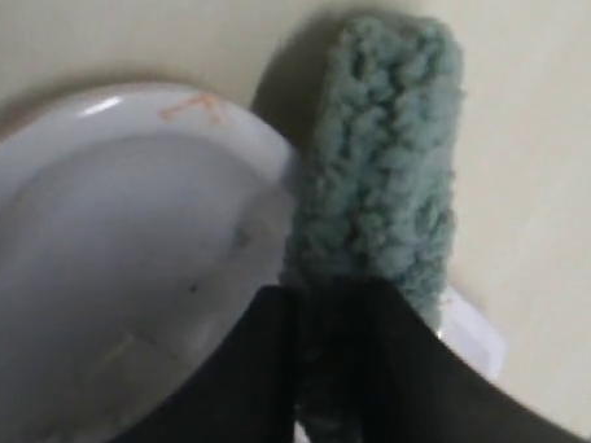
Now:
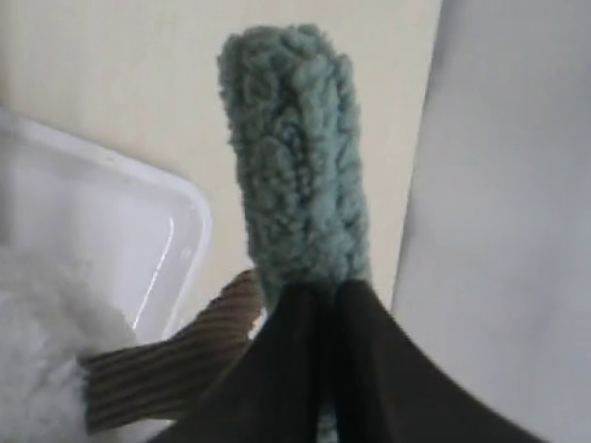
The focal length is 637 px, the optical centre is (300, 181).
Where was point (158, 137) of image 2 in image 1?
[492, 257]
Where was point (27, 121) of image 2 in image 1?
hidden
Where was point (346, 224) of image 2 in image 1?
moved
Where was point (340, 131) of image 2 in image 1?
moved
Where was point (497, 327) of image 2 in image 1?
out of view
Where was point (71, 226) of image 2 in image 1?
hidden
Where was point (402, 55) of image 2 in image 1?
out of view
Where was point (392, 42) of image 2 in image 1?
out of view
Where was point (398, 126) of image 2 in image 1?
out of view
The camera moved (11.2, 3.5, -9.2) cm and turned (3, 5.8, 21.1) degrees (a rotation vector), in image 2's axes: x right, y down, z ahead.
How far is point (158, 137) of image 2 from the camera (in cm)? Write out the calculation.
In image 1: (492, 257)
Lens distortion: small
Corrected for the turn = (492, 257) rotated by (-3, -5.8, -21.1) degrees = (446, 227)
Disparity in x = 446 − 158 = 288 px
Pixels from centre = 446 − 300 = 146 px
Depth = (focal length × move right − pixels from centre × move ahead) / disparity = (637 × 11.2 − 146 × (-9.2)) / 288 = (7134.4 − (-1343.2)) / 288 = 8477.6 / 288 = 29.4 cm
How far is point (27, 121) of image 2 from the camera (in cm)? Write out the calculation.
In image 1: hidden, so can't triangulate
Depth ≈ 24.4 cm
